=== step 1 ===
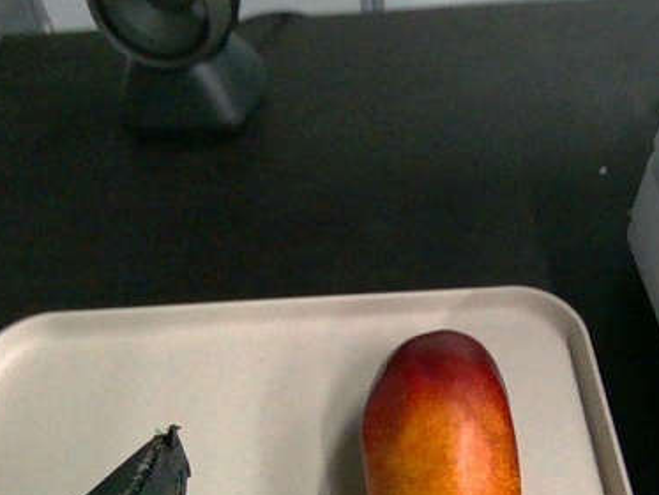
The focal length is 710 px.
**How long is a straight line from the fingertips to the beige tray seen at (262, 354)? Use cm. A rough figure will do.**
About 27 centimetres.

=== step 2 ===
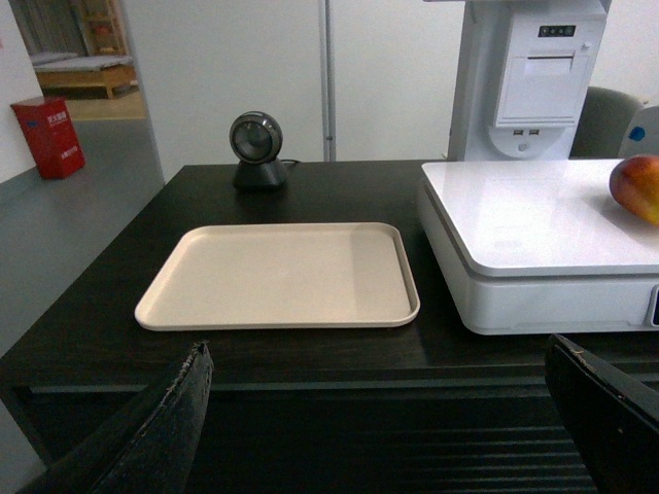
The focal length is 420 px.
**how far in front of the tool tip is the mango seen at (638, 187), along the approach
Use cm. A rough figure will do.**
About 31 centimetres.

